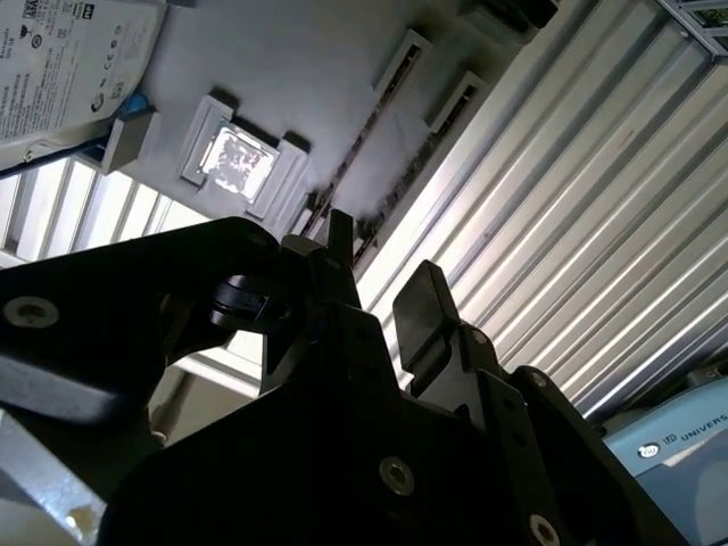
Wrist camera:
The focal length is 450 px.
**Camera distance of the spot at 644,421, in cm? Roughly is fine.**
34 centimetres

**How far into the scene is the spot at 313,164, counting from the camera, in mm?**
272 millimetres

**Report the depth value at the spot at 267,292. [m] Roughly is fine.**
0.10 metres

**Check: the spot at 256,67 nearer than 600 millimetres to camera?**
yep

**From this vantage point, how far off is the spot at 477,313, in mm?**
334 millimetres

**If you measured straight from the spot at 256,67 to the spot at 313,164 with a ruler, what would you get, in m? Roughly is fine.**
0.06 metres

